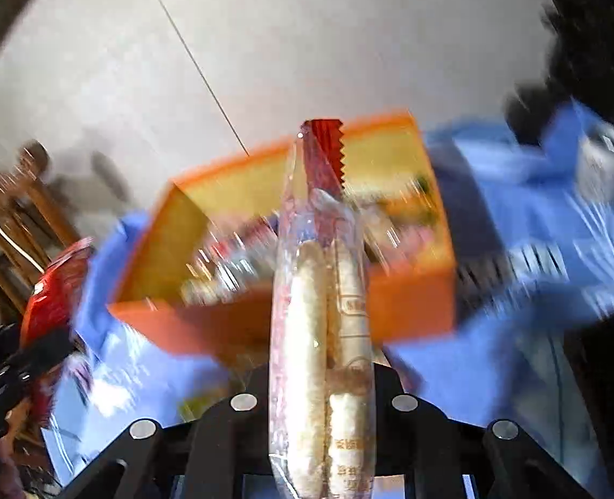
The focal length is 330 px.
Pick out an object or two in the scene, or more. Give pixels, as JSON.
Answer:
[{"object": "small white cup", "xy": [604, 163]}]

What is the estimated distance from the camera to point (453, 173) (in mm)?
396

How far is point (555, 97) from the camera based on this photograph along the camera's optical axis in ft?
0.905

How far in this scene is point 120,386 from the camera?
0.394 m

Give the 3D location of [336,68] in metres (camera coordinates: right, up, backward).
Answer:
(0.036, 0.239, -0.391)

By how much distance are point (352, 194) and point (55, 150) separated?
61.5cm

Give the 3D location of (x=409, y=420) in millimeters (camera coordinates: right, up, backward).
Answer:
(24, -41, -69)

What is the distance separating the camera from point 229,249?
1.324 ft

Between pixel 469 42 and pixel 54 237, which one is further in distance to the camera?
pixel 54 237

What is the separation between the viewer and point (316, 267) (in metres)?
0.077

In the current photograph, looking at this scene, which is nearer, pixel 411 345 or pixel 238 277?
pixel 411 345

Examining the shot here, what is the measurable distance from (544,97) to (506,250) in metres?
0.192

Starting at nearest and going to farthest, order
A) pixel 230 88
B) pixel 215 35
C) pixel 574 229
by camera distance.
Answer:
pixel 574 229, pixel 215 35, pixel 230 88

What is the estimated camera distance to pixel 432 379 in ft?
0.863

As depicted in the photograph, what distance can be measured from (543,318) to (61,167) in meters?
0.844

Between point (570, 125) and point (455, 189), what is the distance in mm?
175

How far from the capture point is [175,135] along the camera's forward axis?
0.494 meters

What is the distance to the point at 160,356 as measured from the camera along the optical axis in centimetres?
40.3
